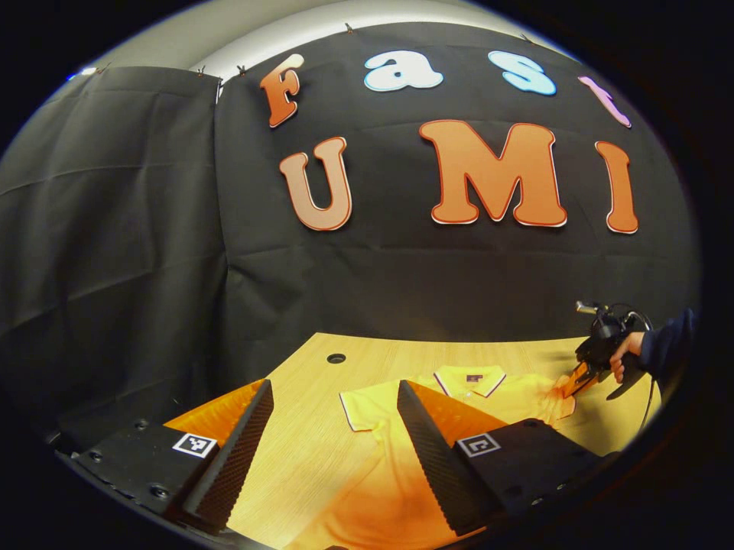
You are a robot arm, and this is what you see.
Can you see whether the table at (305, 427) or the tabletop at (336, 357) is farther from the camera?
the tabletop
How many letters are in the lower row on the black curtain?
Three letters
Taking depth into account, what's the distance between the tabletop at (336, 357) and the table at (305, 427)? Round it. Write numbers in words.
twenty-nine centimetres
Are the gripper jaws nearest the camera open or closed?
Open
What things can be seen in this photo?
A yellow shirt on a wooden table, a black curtain with colourful letters on it, gripper jaws, and a person's hand holding a black device.
